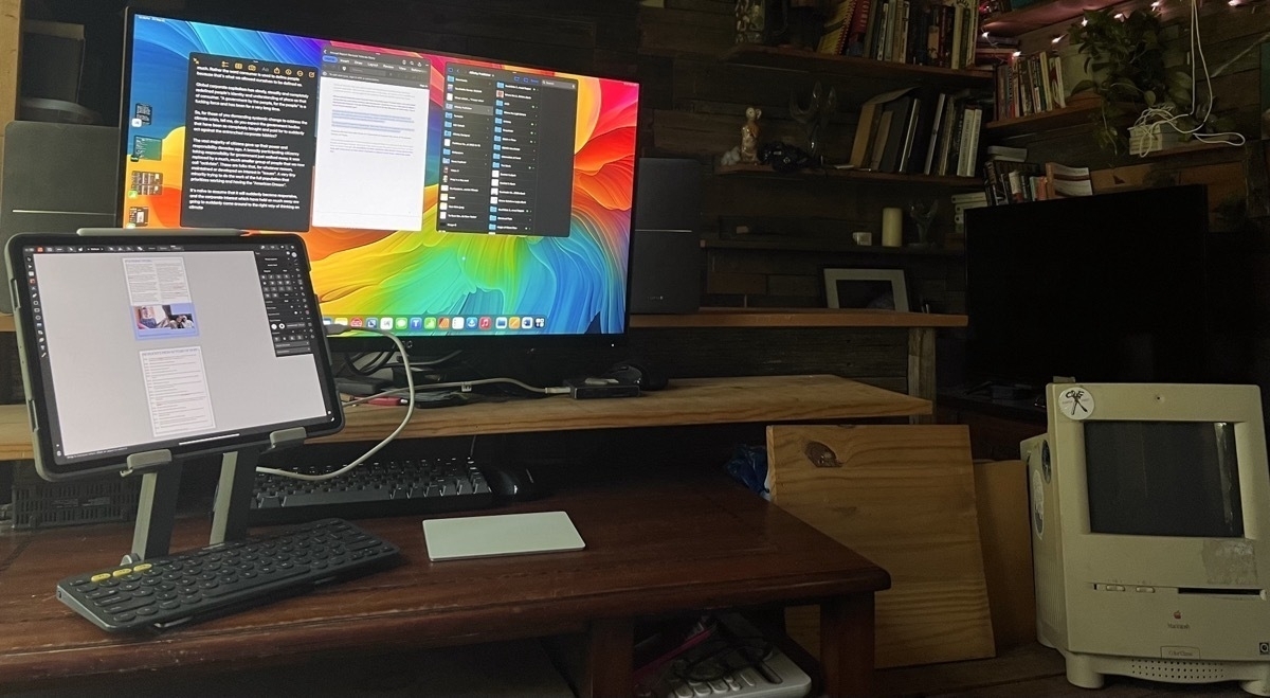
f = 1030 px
Q: The logitech keyboard near (222, 575) is it farther from camera than the widescreen monitor near (392, 175)?
(A) No
(B) Yes
A: A
Q: Between the spot at pixel (956, 587) and the tablet stand near (170, 486), which is nearer the lens?
(A) the tablet stand near (170, 486)
(B) the spot at pixel (956, 587)
A: A
Q: What is the distance between the tablet screen near (169, 344) and the widescreen monitor near (392, 175), measured point to point?
(A) 0.326 m
(B) 0.555 m
(C) 1.614 m
(D) 0.947 m
A: A
Q: Which is closer to where the photo was taken from, the tablet screen near (169, 344) or the spot at pixel (38, 208)?
(A) the spot at pixel (38, 208)
(B) the tablet screen near (169, 344)
A: B
Q: Is the gap between the camera and the spot at pixel (137, 179) smaller than 0.8 m?
(A) No
(B) Yes
A: A
Q: Estimate the distance between the camera and the spot at pixel (436, 333).
(A) 0.803 m
(B) 1.133 m
A: B
Q: Taking depth into account, what's the distance between the tablet stand near (170, 486) and the logitech keyboard near (222, 575)?
(A) 0.103 m
(B) 0.183 m
(C) 0.324 m
A: A
Q: Not the pixel distance, the real one: how far is the spot at pixel (137, 179) from the spot at pixel (956, 587)?
(A) 0.958 m
(B) 0.537 m
A: A
